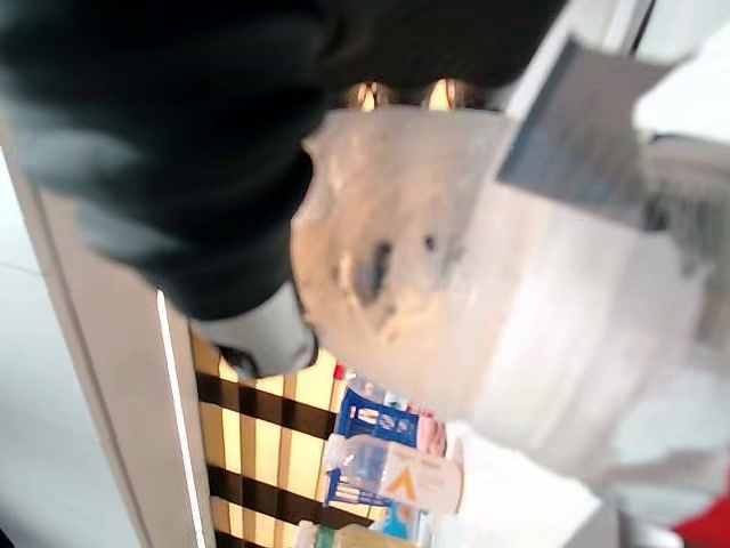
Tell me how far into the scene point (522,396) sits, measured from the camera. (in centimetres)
7.6 centimetres
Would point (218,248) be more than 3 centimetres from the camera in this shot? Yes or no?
yes
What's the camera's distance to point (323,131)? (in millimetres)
91 millimetres
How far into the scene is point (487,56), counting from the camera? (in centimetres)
7.7 centimetres
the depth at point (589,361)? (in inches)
2.7 inches
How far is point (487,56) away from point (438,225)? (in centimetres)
3.7 centimetres
